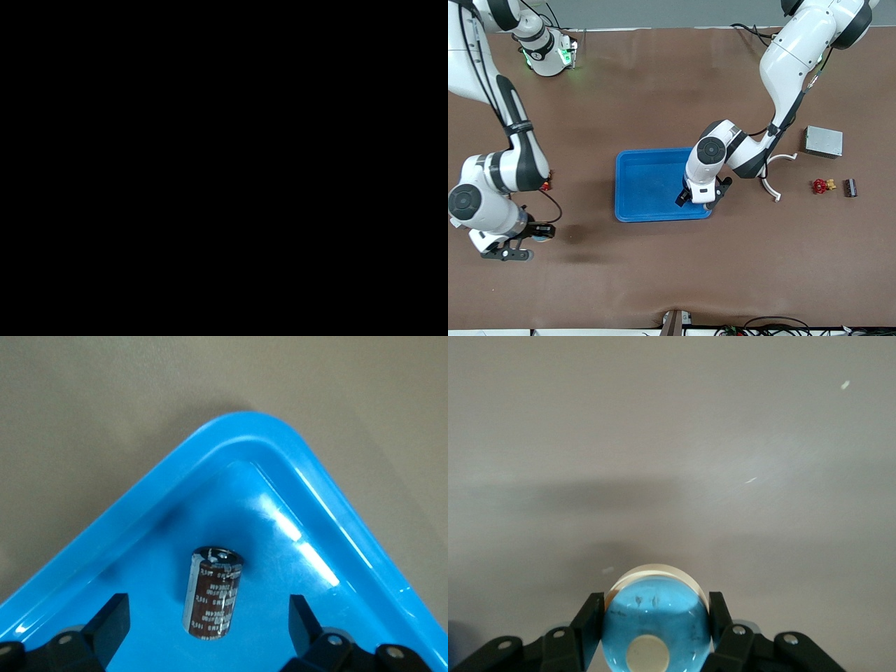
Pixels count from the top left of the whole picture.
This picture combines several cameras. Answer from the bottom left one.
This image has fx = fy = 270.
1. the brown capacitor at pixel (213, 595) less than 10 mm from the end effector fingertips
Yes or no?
no
